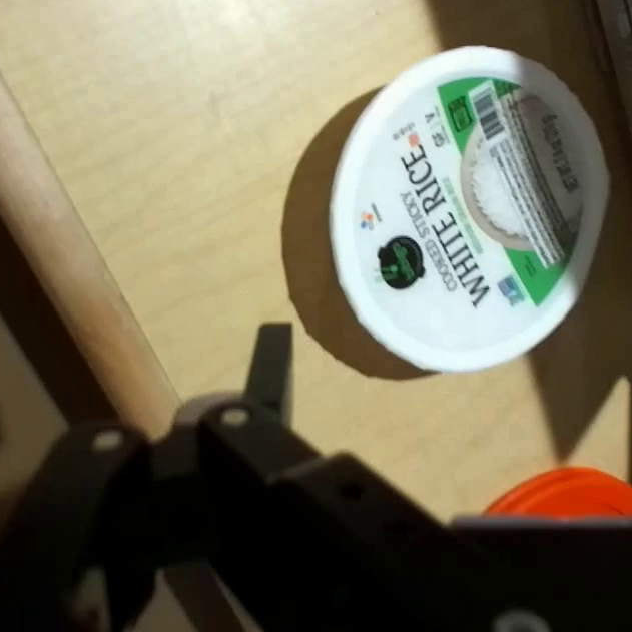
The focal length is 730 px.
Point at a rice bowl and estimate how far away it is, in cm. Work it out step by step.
Pixel: (450, 212)
Opposite edges: (426, 368), (506, 50)
Size in pixels = sqrt((506 - 426)^2 + (368 - 50)^2) = 328 px
Real size: about 13.9 cm
Depth = focal length * real size / size in pixels = 730 * 13.9 / 328 = 30.9 cm
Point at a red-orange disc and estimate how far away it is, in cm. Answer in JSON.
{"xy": [569, 493], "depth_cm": 38.9}
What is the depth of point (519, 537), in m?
0.093
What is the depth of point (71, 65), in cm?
27.2
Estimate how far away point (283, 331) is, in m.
0.150
